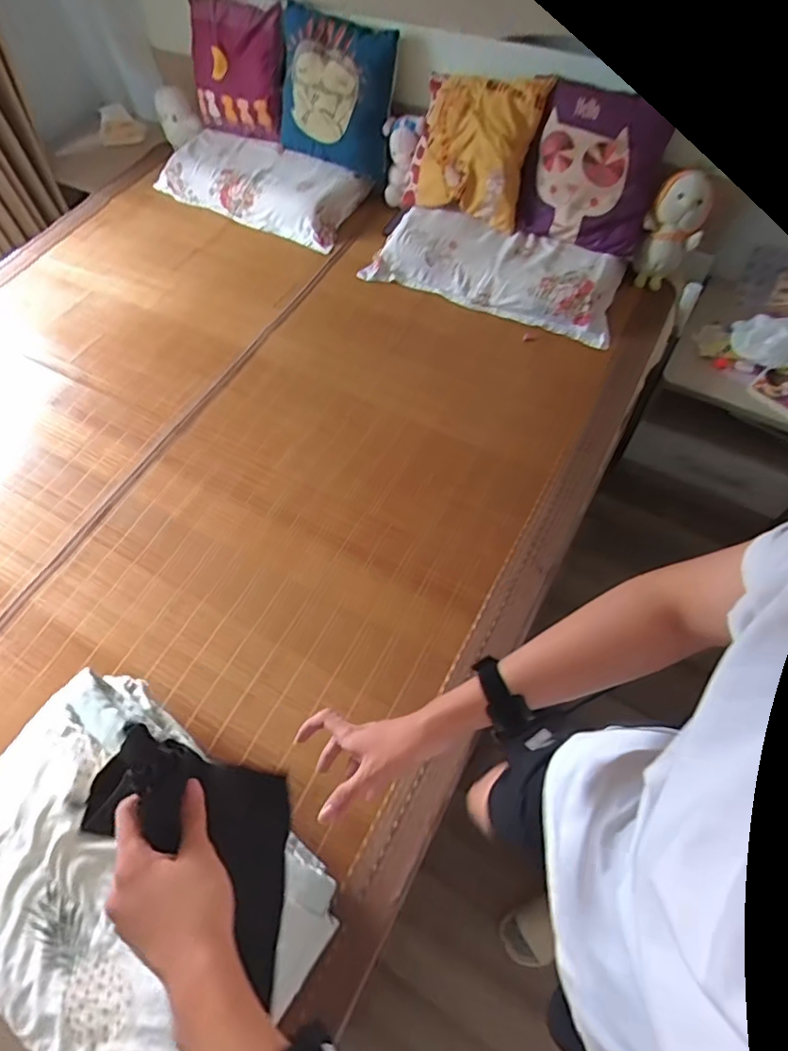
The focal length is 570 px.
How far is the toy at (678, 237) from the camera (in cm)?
119.1
